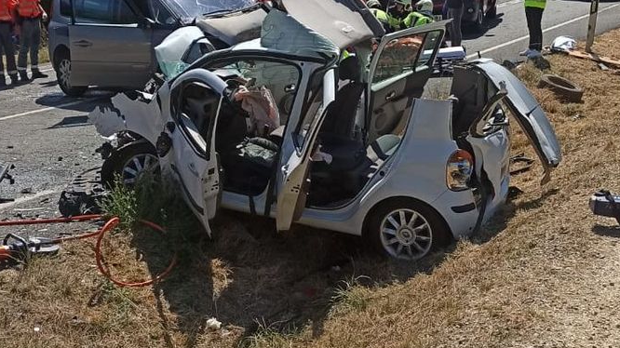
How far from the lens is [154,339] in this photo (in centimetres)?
603

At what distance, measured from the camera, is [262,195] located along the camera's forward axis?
266 inches

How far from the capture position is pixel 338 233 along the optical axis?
7196 millimetres

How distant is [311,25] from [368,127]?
3.11 feet

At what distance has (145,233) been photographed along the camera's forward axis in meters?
7.08

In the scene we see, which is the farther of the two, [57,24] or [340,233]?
[57,24]

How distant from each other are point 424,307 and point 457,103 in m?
2.24

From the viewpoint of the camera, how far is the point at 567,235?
20.1 ft

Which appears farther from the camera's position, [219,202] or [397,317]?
[219,202]

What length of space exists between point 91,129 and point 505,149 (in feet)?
18.6

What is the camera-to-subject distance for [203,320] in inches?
247

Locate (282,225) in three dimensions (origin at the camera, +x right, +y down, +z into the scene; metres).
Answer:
(-0.20, 0.38, 6.29)

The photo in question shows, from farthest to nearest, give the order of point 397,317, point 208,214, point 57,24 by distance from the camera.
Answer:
1. point 57,24
2. point 208,214
3. point 397,317

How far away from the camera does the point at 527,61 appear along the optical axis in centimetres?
1263

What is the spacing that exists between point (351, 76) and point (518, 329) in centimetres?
279

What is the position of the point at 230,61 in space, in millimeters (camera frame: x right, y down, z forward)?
(-647, -913, 6961)

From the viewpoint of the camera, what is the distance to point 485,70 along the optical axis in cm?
721

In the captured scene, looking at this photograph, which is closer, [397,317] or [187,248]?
[397,317]

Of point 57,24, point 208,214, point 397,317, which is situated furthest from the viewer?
point 57,24

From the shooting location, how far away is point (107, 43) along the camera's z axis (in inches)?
455

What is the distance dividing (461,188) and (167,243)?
2418 mm

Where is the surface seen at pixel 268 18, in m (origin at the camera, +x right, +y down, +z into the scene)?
(-0.34, -1.26, 6.92)

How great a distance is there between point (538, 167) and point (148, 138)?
3.86 m
